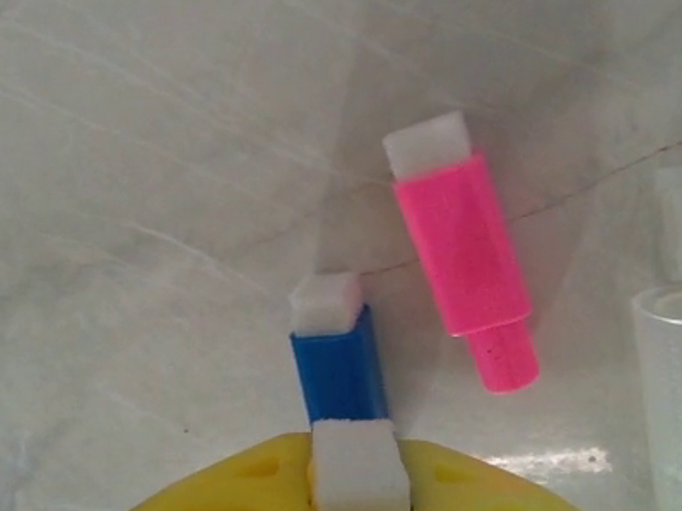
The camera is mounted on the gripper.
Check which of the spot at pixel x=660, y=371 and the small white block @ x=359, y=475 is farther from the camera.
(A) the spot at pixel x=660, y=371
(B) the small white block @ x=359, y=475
A
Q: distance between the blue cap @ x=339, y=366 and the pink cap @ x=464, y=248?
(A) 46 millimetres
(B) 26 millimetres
B
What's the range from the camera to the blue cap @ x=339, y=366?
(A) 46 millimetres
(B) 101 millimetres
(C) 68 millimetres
B
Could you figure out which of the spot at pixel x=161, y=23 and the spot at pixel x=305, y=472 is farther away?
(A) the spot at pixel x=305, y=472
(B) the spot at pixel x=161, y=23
B
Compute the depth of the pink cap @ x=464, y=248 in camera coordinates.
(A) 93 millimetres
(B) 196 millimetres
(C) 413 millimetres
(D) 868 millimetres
A
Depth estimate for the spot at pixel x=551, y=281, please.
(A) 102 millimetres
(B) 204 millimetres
A
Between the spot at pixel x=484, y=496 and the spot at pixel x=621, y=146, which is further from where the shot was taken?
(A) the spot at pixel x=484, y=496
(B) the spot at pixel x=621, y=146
B
